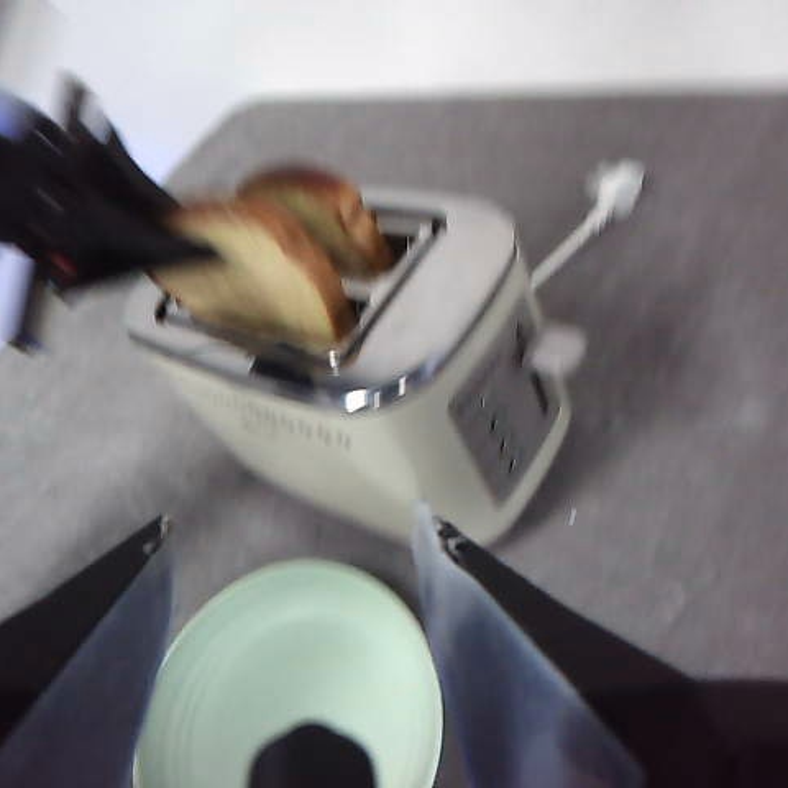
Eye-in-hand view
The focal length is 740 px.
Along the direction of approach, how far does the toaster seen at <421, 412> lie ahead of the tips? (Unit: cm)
21.8 cm.
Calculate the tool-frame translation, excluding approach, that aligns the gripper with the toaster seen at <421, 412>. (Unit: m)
Right 0.060 m, down 0.068 m.
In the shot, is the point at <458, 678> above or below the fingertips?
Below.
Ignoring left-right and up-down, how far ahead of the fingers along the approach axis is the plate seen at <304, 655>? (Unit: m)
0.275 m.
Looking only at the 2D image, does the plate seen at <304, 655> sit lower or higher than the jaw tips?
Lower.
